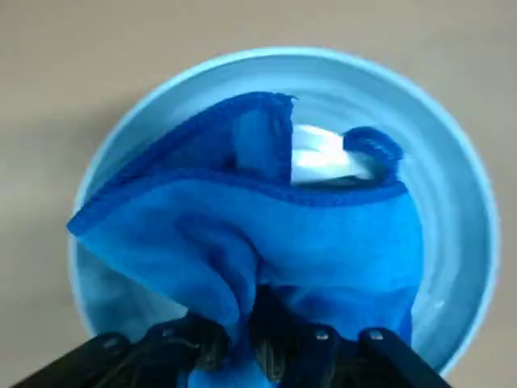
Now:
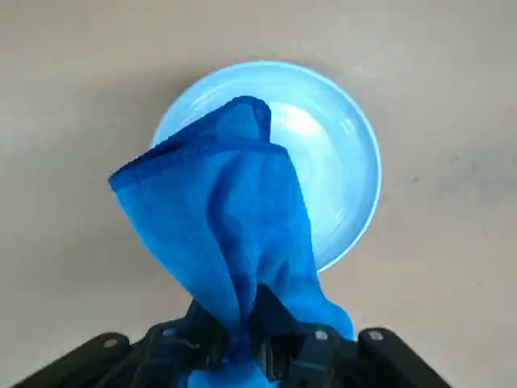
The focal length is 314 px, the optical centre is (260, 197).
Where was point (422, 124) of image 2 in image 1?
out of view
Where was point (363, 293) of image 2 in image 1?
out of view
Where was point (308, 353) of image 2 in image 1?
on the gripper
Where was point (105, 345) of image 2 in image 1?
on the gripper
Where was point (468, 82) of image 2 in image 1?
out of view
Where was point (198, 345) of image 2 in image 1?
on the gripper
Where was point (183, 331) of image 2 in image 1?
on the gripper
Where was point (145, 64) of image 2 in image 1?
[69, 70]
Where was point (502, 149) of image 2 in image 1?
out of view
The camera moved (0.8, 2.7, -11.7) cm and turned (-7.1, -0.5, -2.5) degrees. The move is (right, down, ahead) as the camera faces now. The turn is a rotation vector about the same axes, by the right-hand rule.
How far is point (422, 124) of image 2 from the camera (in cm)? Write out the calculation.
In image 1: out of view, so can't triangulate
Depth by eye ≈ 27.3 cm
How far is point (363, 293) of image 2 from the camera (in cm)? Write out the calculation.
In image 1: out of view, so can't triangulate
Depth by eye ≈ 33.1 cm
